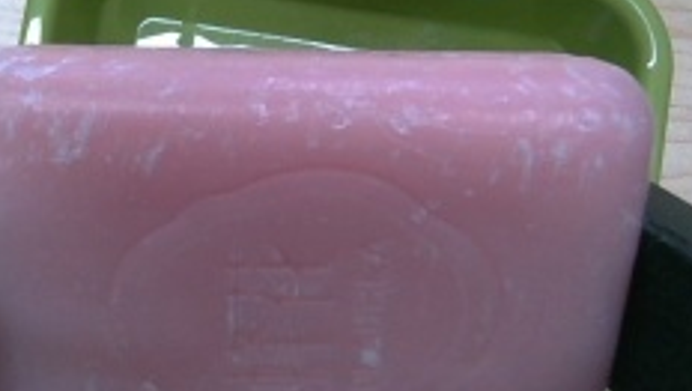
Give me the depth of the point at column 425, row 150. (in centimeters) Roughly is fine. The estimated depth of the point at column 425, row 150 from the camera is 7 centimeters.
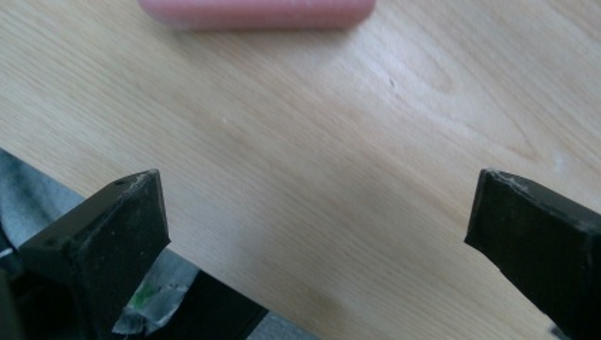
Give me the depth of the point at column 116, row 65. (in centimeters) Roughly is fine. The estimated depth of the point at column 116, row 65 from the camera is 12 centimeters.
